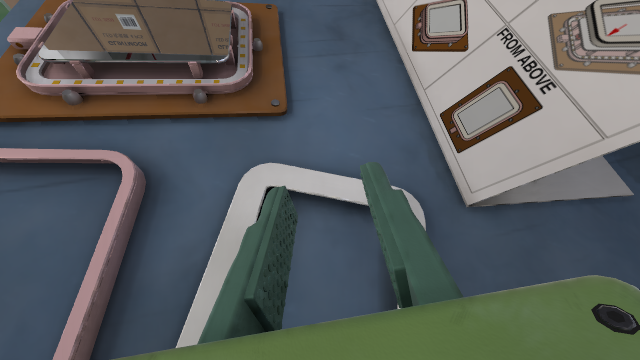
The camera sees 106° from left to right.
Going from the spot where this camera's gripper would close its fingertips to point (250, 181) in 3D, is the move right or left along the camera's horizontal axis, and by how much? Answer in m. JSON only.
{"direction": "left", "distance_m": 0.060}

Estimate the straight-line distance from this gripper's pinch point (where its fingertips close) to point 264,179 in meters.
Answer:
0.070

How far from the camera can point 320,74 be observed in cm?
29.4

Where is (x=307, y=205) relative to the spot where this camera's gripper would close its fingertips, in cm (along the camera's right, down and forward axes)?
(-1.5, 2.0, 6.1)

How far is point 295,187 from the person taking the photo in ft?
0.641

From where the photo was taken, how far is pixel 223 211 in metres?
0.197

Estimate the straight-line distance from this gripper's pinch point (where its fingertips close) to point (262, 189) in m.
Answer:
0.067

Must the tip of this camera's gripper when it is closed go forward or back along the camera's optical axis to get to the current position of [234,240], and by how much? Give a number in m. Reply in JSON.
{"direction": "forward", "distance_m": 0.024}

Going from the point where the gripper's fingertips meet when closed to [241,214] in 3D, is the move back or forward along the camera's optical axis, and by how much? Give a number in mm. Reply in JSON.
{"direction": "forward", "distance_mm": 33}

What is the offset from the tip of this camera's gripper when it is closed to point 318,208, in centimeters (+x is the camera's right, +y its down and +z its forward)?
(-0.5, 2.3, 6.1)

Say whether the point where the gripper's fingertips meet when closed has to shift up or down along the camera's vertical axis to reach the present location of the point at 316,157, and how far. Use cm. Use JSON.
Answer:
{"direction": "up", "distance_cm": 2.3}

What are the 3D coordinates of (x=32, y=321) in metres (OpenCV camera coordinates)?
(-0.177, 0.087, 0.149)

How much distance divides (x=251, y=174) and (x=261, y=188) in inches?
0.61

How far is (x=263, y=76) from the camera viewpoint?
26.9 cm

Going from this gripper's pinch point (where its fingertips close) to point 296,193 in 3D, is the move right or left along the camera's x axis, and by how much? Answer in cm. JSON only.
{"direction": "left", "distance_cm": 2.5}

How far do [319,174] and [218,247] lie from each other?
94 mm

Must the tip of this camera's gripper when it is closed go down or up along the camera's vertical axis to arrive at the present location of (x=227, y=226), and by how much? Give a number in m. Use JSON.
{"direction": "down", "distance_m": 0.032}

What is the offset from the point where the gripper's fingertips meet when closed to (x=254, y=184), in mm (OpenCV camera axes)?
(-56, 2, 47)

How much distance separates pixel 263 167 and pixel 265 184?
0.016 m

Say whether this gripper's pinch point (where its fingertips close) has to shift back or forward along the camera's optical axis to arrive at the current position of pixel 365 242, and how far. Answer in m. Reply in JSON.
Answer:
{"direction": "forward", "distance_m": 0.051}
